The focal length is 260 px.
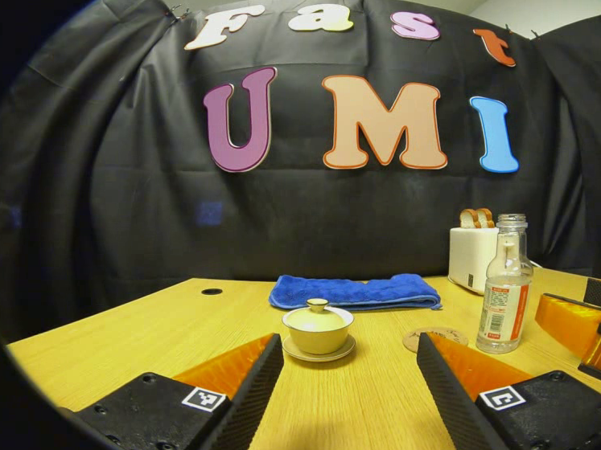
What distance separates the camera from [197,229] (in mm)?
709

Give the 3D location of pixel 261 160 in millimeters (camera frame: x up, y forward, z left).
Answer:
(173, 593, 96)

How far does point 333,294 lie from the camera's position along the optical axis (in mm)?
438

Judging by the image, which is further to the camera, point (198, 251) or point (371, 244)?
point (198, 251)

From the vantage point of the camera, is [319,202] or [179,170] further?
[179,170]

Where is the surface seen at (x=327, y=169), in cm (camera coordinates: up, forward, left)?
(15.8, 62.5, -6.3)

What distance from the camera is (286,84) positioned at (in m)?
0.618

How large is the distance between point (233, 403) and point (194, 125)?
0.800 meters

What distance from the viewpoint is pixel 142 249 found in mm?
667

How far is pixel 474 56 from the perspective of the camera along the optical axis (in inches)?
21.39

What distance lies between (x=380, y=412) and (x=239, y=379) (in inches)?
5.97

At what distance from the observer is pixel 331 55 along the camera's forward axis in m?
0.600

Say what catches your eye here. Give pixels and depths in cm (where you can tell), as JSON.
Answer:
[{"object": "bottle", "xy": [505, 286], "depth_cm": 19.8}, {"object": "teacup", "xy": [318, 328], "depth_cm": 25.4}, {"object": "folded blue towel", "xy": [355, 292], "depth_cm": 44.3}, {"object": "table", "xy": [100, 334]}, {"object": "coaster", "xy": [413, 340], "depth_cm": 28.8}, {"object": "toaster", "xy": [472, 255], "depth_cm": 44.8}]

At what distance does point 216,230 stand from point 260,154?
273 mm

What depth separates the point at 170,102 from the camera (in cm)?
67.6

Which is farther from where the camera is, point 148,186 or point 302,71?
point 148,186

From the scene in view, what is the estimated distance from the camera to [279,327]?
0.378 m

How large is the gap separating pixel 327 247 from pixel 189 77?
77.4 centimetres
